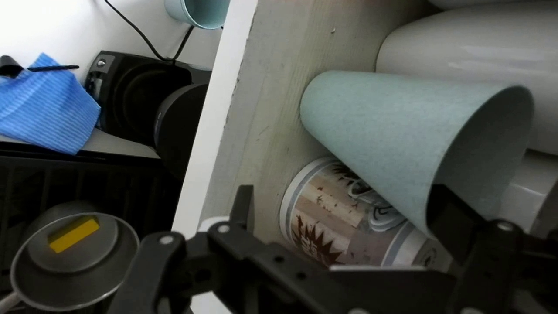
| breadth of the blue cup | 8 centimetres. |
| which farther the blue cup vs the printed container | The printed container. |
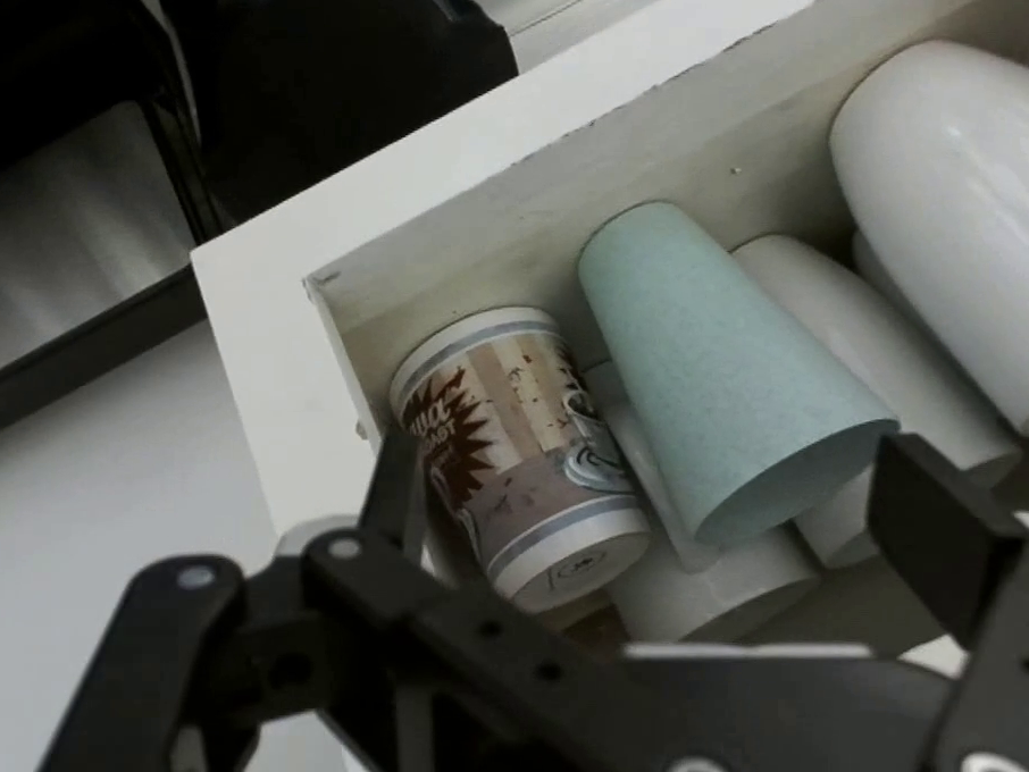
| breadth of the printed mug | 8 centimetres. |
